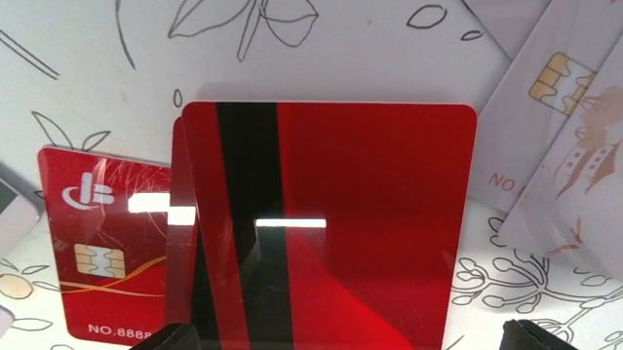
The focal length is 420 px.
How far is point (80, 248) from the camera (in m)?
0.094
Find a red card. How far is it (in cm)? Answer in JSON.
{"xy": [104, 192], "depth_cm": 8.8}
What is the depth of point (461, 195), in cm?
8.6
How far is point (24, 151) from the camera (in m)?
0.084
